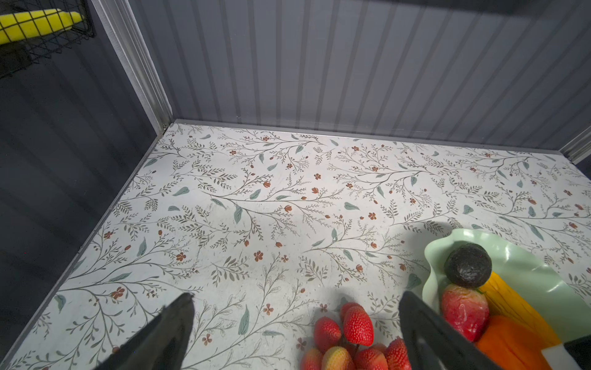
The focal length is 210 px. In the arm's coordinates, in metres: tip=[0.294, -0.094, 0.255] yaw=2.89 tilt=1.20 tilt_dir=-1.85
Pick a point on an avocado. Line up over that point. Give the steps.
Avocado: pixel (468, 265)
Where the gripper would land: (282, 358)
Error right in the picture ≈ 0.258 m
Error up in the picture ≈ 0.089 m
Picture right, in the arm's axes = (cos(yaw), sin(yaw)) = (cos(2.89), sin(2.89)) = (-0.969, 0.249)
Picture up, in the arm's axes = (-sin(yaw), cos(yaw)) = (-0.249, -0.969)
Move = error right × picture right + error up × picture up = 0.258 × (-0.969, 0.249) + 0.089 × (-0.249, -0.969) = (-0.272, -0.022) m
Goal = tip + move = (0.294, -0.094) + (-0.272, -0.022) = (0.022, -0.116) m
Distance to move = √((-0.272)² + (-0.022)²) = 0.273 m
Lined up to begin with (within 0.02 m)? 0.273 ≥ 0.02, so no
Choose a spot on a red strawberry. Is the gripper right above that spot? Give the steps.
Red strawberry: pixel (327, 330)
Where the gripper would land: (282, 358)
Error right in the picture ≈ 0.056 m
Error up in the picture ≈ 0.023 m
Picture right, in the arm's axes = (cos(yaw), sin(yaw)) = (cos(2.89), sin(2.89)) = (-0.969, 0.249)
Picture up, in the arm's axes = (-sin(yaw), cos(yaw)) = (-0.249, -0.969)
Move = error right × picture right + error up × picture up = 0.056 × (-0.969, 0.249) + 0.023 × (-0.249, -0.969) = (-0.060, -0.008) m
Goal = tip + move = (0.294, -0.094) + (-0.060, -0.008) = (0.234, -0.102) m
Distance to move = √((-0.060)² + (-0.008)²) = 0.061 m
Lined up (within 0.02 m)? 0.061 ≥ 0.02, so no
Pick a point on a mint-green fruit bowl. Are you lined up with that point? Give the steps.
Mint-green fruit bowl: pixel (524, 271)
Where the gripper would land: (282, 358)
Error right in the picture ≈ 0.368 m
Error up in the picture ≈ 0.090 m
Picture right, in the arm's axes = (cos(yaw), sin(yaw)) = (cos(2.89), sin(2.89)) = (-0.969, 0.249)
Picture up, in the arm's axes = (-sin(yaw), cos(yaw)) = (-0.249, -0.969)
Move = error right × picture right + error up × picture up = 0.368 × (-0.969, 0.249) + 0.090 × (-0.249, -0.969) = (-0.379, 0.004) m
Goal = tip + move = (0.294, -0.094) + (-0.379, 0.004) = (-0.085, -0.090) m
Distance to move = √((-0.379)² + 0.004²) = 0.379 m
Lined up (within 0.02 m)? 0.379 ≥ 0.02, so no
